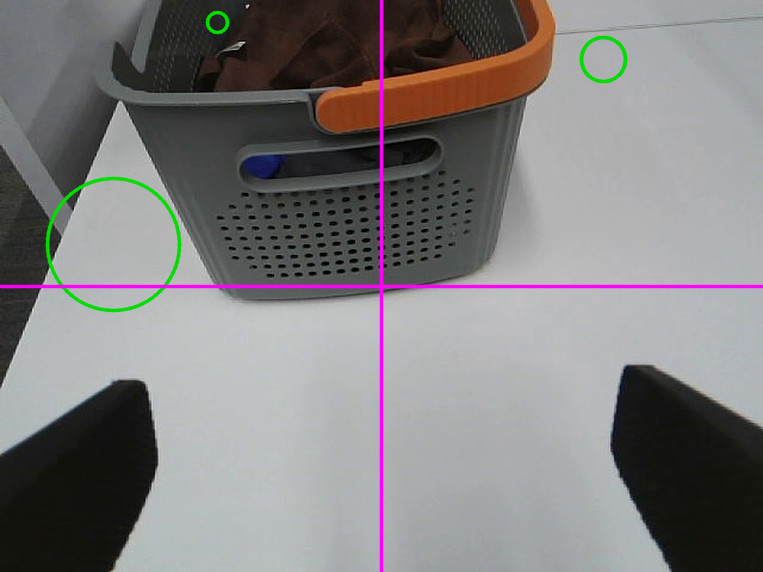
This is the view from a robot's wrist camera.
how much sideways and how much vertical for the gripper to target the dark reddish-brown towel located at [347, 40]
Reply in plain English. The horizontal and vertical correction to target the dark reddish-brown towel located at [347, 40] is 2.0 centimeters to the left and 6.8 centimeters up.
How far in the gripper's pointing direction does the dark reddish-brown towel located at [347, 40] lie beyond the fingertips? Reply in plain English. The forward distance from the fingertips along the approach axis to the dark reddish-brown towel located at [347, 40] is 41.9 centimeters.
